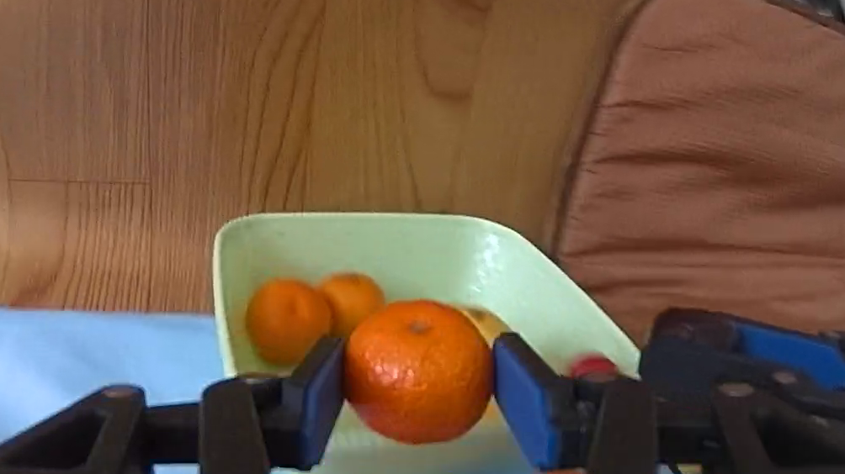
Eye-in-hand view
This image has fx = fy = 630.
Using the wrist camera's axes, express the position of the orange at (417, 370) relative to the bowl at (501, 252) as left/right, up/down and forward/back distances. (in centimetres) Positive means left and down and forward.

4.4, 0.8, -22.5

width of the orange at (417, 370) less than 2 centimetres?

No.

